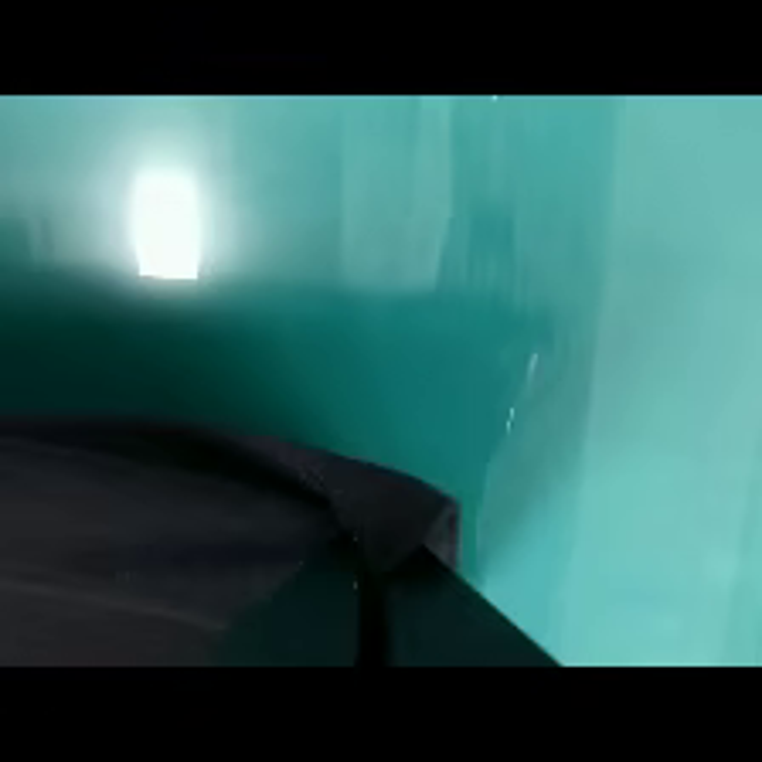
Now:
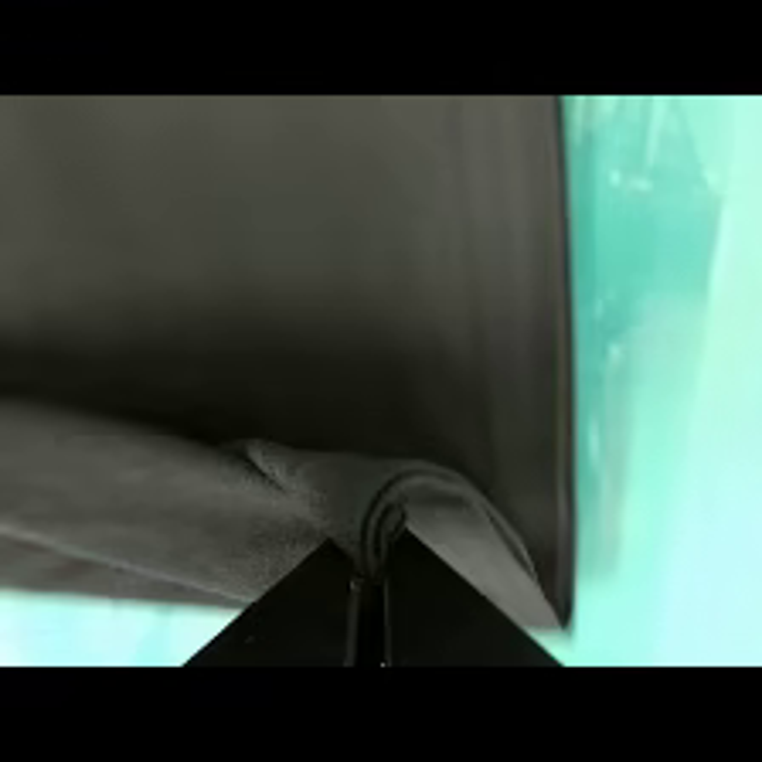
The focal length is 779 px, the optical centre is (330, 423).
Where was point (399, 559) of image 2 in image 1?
on the gripper
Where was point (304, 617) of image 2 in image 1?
on the gripper
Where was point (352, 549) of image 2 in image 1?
on the gripper
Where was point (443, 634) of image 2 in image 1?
on the gripper
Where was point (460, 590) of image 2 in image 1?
on the gripper
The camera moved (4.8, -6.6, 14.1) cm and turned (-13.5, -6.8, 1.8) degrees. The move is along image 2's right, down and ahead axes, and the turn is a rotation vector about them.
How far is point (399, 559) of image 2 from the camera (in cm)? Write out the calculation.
Match in image 1: it moves with the camera, so can't triangulate
Depth by eye ≈ 14.0 cm
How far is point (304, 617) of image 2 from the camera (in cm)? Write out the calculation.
Match in image 1: it moves with the camera, so can't triangulate
Depth by eye ≈ 11.7 cm
